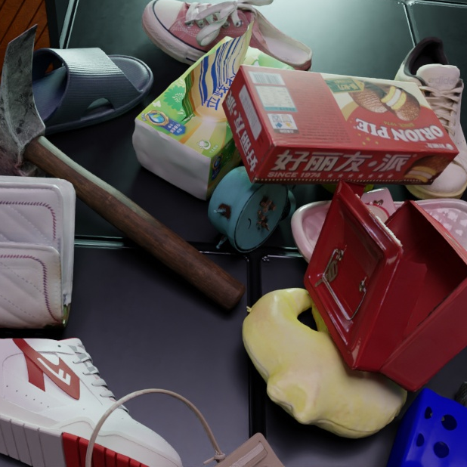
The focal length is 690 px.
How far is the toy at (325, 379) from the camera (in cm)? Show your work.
Edges: (252, 306), (377, 432)
Real size ≈ 16.4 cm
Apparent size = √((377 - 252)² + (432 - 306)²) = 177 px
Distance from the camera = focal length × real size / apparent size = 690 × 16.4 / 177 = 63.9 cm
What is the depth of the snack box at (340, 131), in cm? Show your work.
Edges: (228, 122), (453, 142)
Real size ≈ 24.0 cm
Apparent size = √((453 - 228)² + (142 - 122)²) = 226 px
Distance from the camera = focal length × real size / apparent size = 690 × 24.0 / 226 = 73.3 cm
